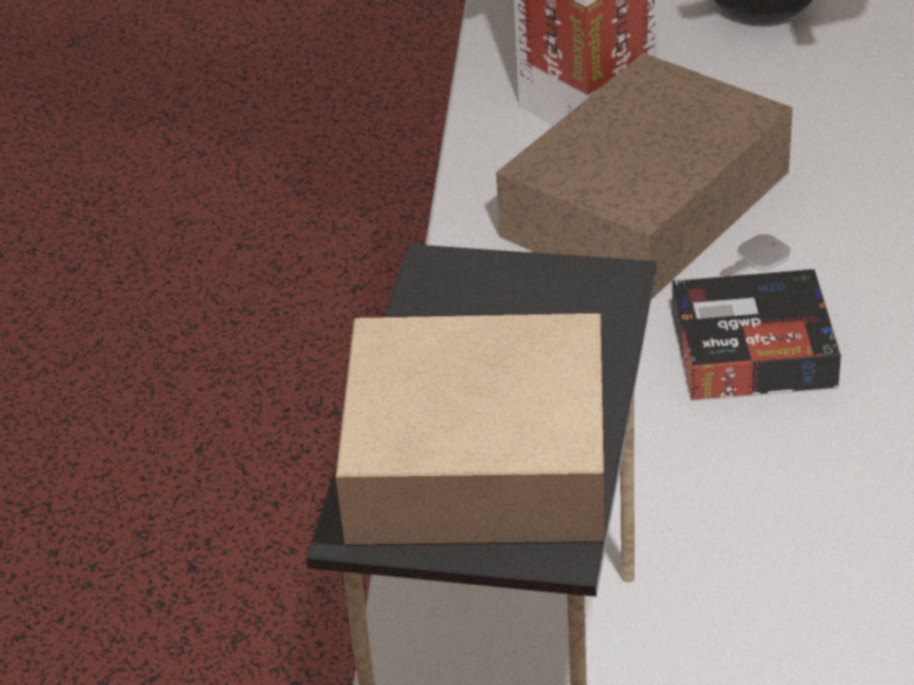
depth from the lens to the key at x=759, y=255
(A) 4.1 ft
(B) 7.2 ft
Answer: A
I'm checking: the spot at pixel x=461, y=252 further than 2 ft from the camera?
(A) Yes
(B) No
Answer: A
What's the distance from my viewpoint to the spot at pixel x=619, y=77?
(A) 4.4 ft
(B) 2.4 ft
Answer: A
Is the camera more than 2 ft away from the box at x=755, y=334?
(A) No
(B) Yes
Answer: B
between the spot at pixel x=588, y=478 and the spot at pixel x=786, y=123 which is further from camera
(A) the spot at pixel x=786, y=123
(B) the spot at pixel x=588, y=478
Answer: A
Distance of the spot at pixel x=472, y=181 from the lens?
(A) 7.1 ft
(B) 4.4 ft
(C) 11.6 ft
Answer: B
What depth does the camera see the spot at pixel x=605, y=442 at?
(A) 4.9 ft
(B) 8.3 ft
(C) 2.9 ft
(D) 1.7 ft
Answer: C
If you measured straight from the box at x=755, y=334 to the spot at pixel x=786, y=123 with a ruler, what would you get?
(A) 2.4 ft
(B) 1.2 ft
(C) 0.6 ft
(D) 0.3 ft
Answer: C
